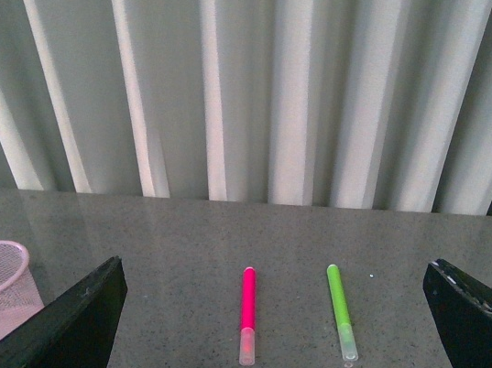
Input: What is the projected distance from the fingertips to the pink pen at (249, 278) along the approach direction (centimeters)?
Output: 26.8 centimeters
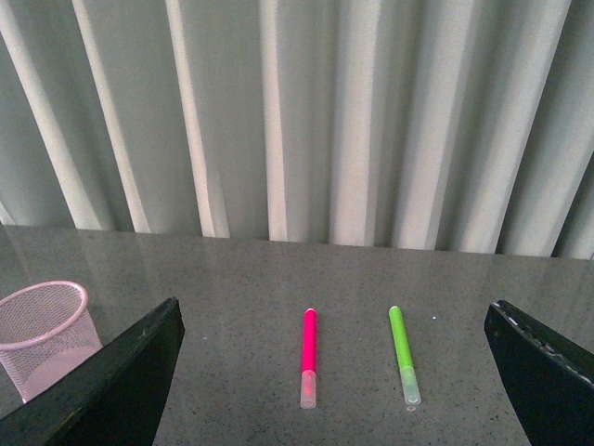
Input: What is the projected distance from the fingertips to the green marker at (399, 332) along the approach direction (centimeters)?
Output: 24.8 centimeters
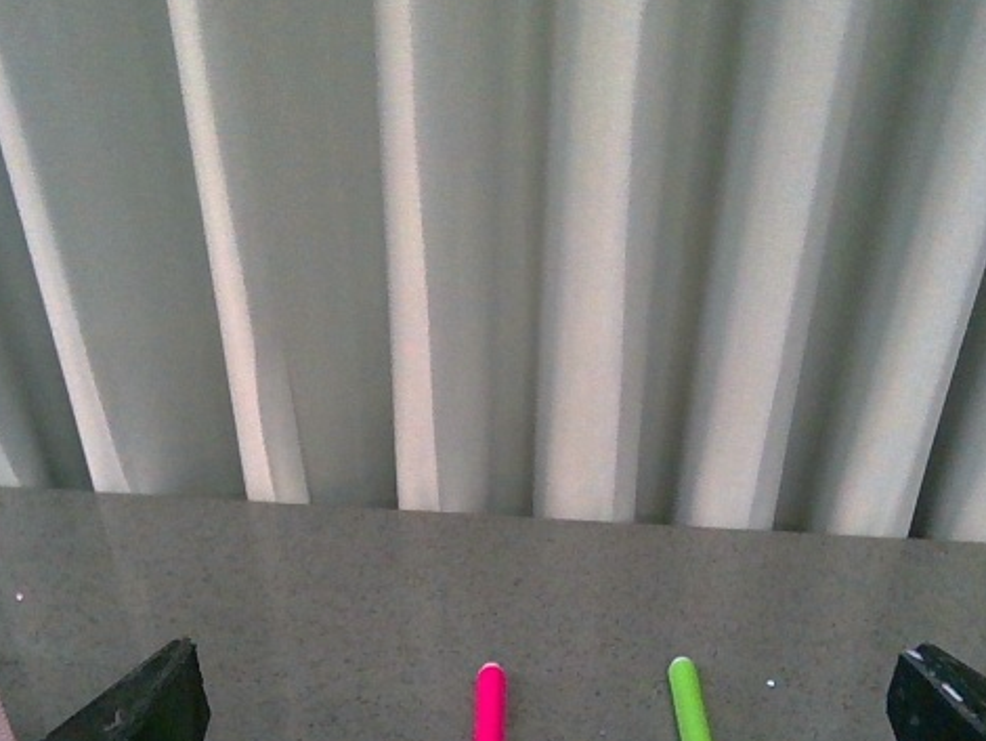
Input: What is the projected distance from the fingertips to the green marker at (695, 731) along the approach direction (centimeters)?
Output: 23.8 centimeters
